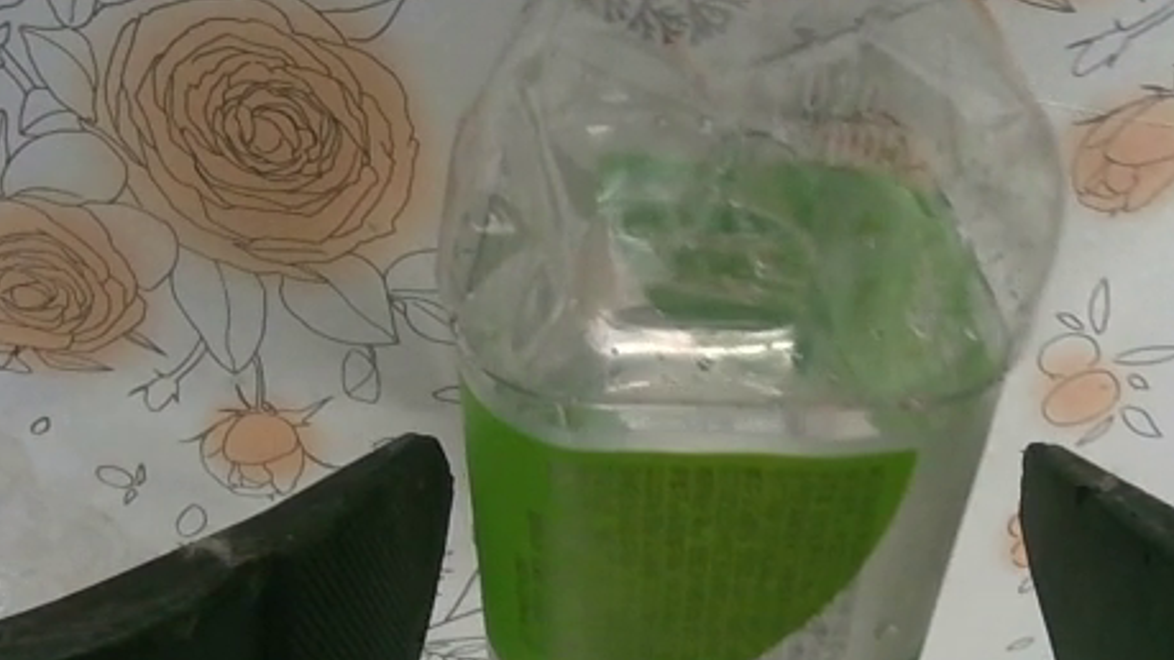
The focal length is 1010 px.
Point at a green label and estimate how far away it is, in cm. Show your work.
Pixel: (643, 574)
Opposite edges: (476, 546), (837, 591)
Span in the image = √((837 - 476)² + (591 - 546)²) = 364 px
Physical span ≈ 3.8 cm
Depth = focal length · physical span / span in the image = 1010 · 3.8 / 364 = 10.5 cm
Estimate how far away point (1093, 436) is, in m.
0.170
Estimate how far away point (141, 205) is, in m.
0.133
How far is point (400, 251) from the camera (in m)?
0.140
